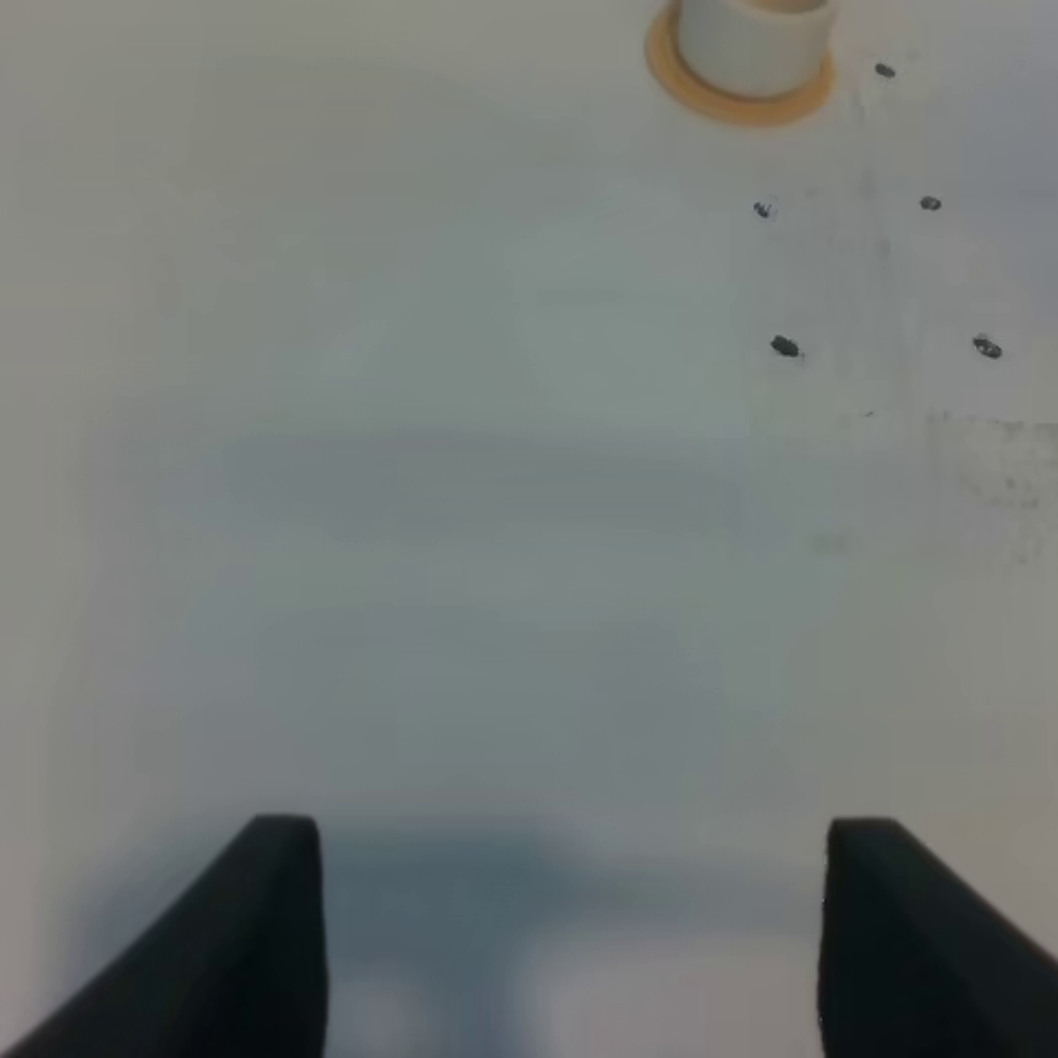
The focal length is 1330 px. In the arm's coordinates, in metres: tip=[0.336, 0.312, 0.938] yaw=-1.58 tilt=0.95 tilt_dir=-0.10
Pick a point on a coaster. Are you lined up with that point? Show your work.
Coaster: pixel (805, 100)
Going straight down, the gripper lands: below the image
Error right in the image: about 0.117 m
Error up in the image: about 0.346 m
Image right, in the arm's axes = (cos(yaw), sin(yaw)) = (cos(-1.58), sin(-1.58)) = (-0.009, -1.000)
Image up, in the arm's axes = (-sin(yaw), cos(yaw)) = (1.000, -0.009)
Move = error right * image right + error up * image up = 0.117 * (-0.009, -1.000) + 0.346 * (1.000, -0.009) = (0.345, -0.120) m
New position = tip + move = (0.336, 0.312) + (0.345, -0.120) = (0.681, 0.192) m
Distance to move = sqrt(0.345^2 + (-0.120)^2) = 0.365 m
Lined up (within 0.02 m)? 0.365 >= 0.02, so no
